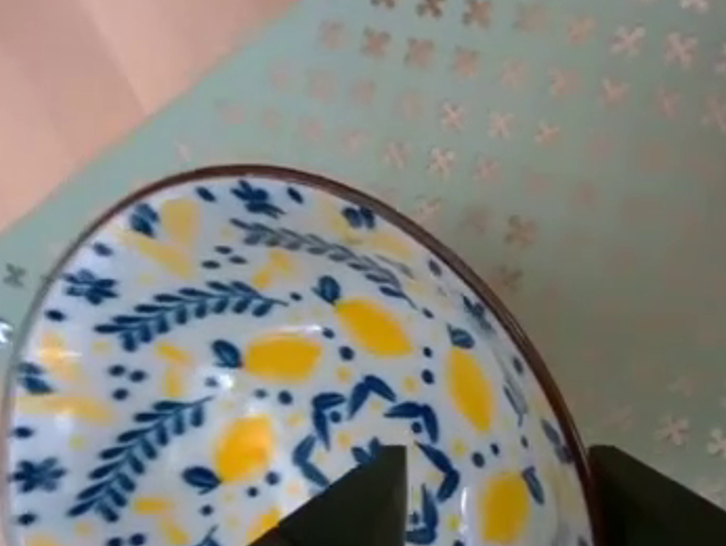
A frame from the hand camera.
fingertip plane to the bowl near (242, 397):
4.1 cm
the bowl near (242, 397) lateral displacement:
Left 5.3 cm
